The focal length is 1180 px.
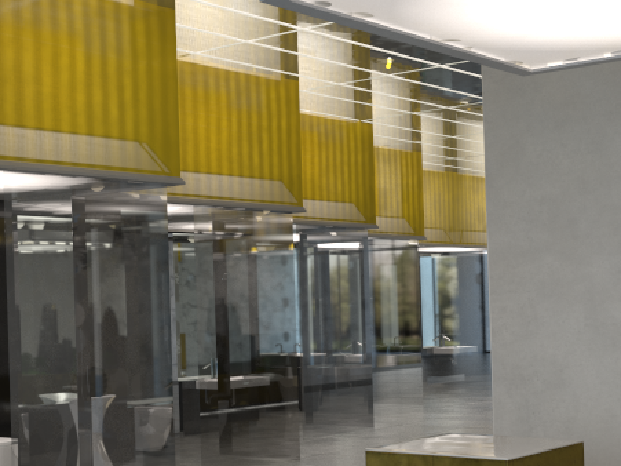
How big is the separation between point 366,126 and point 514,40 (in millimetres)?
15164

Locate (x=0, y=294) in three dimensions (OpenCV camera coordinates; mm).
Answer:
(-4098, 800, 15219)

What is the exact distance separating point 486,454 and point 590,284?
3.22m

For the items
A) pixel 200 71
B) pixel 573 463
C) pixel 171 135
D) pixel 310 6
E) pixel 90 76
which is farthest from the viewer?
pixel 200 71

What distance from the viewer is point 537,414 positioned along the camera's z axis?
12.9m

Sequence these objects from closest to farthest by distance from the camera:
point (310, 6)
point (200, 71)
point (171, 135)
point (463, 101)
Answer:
point (310, 6), point (171, 135), point (200, 71), point (463, 101)

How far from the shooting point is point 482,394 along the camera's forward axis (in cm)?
3124

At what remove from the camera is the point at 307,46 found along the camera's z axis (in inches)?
643

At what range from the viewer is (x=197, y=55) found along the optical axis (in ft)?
54.0

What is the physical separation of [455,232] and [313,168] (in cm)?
1209

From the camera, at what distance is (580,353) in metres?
12.7

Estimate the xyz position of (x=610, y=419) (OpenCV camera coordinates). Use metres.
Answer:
(2.92, 1.89, 12.51)

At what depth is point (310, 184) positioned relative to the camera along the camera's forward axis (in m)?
21.8

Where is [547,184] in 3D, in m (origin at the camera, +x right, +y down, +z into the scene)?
(2.38, -0.49, 12.96)

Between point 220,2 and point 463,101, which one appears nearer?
point 220,2

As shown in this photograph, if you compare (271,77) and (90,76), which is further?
(271,77)

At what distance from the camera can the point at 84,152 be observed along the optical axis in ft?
40.7

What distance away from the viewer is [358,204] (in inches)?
910

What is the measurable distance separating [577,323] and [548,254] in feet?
2.52

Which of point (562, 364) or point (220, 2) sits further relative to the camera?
point (220, 2)

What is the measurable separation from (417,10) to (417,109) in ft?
49.4

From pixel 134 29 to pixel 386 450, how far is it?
568 centimetres

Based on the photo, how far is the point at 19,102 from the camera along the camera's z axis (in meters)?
11.7
